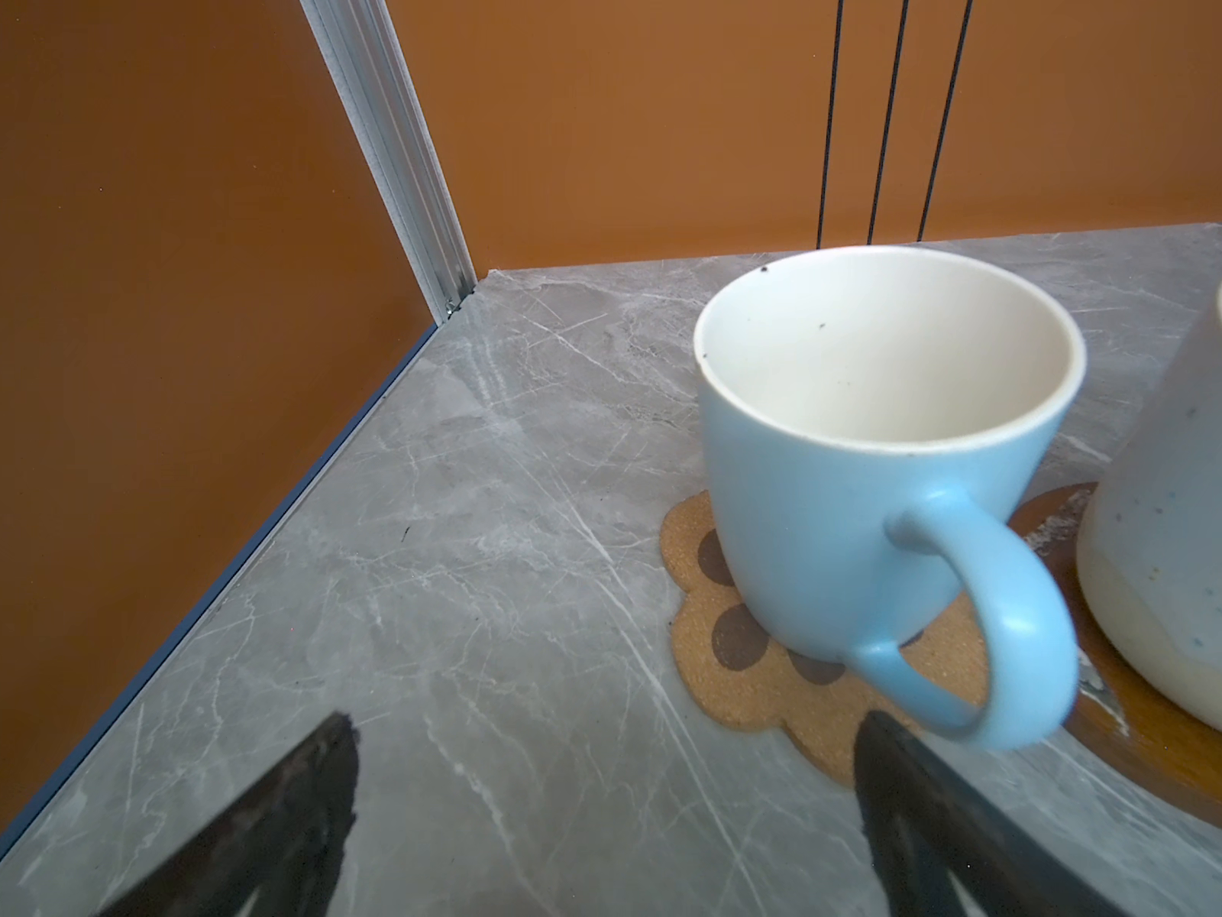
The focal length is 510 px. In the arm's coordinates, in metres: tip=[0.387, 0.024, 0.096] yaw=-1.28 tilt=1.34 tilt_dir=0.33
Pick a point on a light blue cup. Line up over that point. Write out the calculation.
Light blue cup: pixel (893, 367)
Spot straight below the gripper: (647, 876)
Gap right in the image: about 0.091 m
Gap up in the image: about 0.096 m
Image right, in the arm's axes = (cos(yaw), sin(yaw)) = (cos(-1.28), sin(-1.28)) = (0.287, -0.958)
Image up, in the arm's axes = (-sin(yaw), cos(yaw)) = (0.958, 0.287)
Move = gap right * image right + gap up * image up = 0.091 * (0.287, -0.958) + 0.096 * (0.958, 0.287) = (0.118, -0.060) m
Target = tip + move = (0.387, 0.024) + (0.118, -0.060) = (0.505, -0.036) m
Length of the move = sqrt(0.118^2 + (-0.060)^2) = 0.132 m
Lined up already (within 0.02 m)? 0.132 >= 0.02, so no
